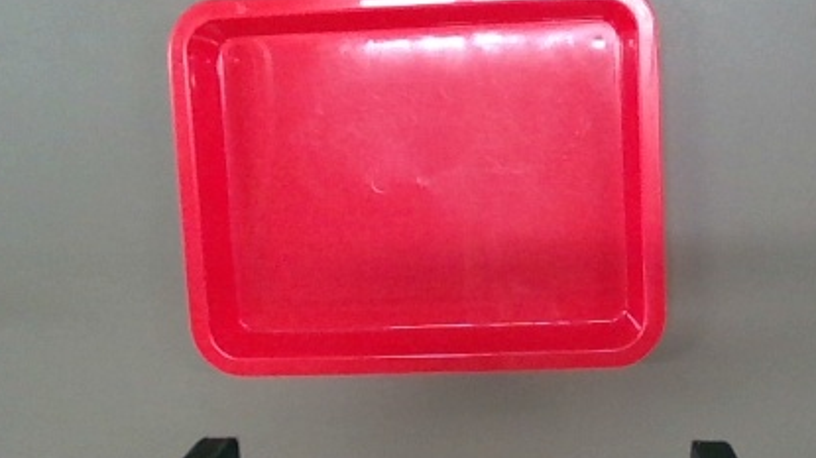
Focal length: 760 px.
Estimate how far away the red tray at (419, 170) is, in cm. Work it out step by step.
Actual size ≈ 32.7 cm
Edges: (182, 192), (659, 170)
Size in the image = √((659 - 182)² + (192 - 170)²) = 478 px
Depth = focal length · actual size / size in the image = 760 · 32.7 / 478 = 52.0 cm
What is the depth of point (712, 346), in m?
0.547
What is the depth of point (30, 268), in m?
0.564
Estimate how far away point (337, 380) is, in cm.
56.2
